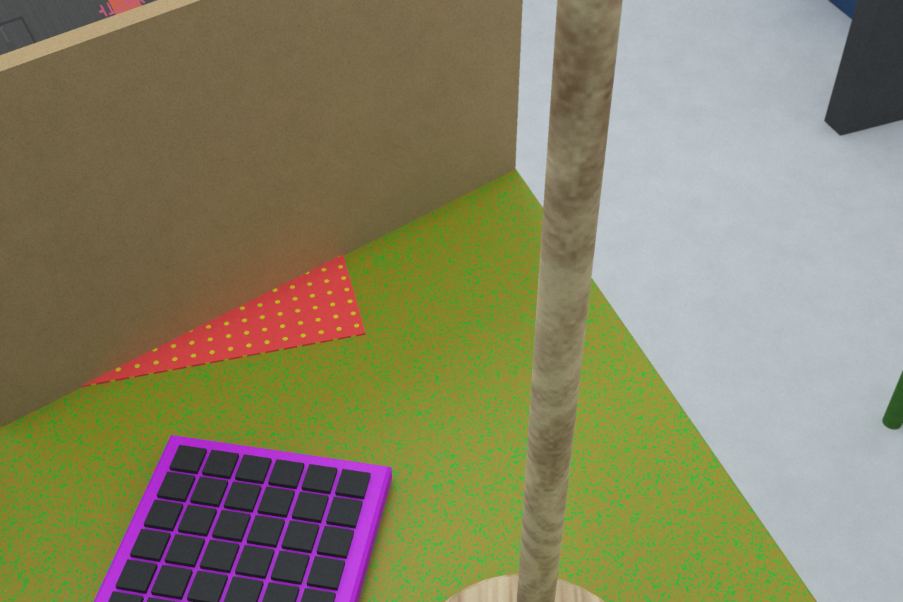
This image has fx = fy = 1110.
(1) How far away from the viewer does the spot at (52, 101) sit in cm?
Solution: 56.1
(2) How far away from the viewer does the spot at (259, 60) sit in cm?
Solution: 62.8
(3) How far away from the viewer does the spot at (125, 99) sit in cm?
Solution: 58.7
(4) How far away from the viewer does the spot at (206, 86) sit in cm?
Solution: 61.5
